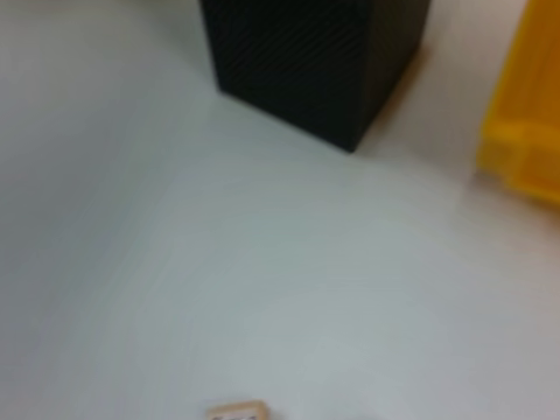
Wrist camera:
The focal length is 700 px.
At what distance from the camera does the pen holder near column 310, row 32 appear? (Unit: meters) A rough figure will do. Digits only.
0.25

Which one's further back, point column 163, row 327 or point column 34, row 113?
point column 34, row 113

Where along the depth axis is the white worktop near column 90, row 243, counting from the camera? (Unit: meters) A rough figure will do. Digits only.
0.30

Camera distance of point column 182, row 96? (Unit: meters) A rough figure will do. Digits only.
0.33

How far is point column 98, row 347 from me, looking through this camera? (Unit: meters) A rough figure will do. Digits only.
0.28

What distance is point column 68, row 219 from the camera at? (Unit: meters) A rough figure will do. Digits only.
0.31

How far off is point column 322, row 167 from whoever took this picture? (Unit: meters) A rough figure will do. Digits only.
0.31

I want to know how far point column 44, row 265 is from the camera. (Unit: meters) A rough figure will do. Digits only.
0.30

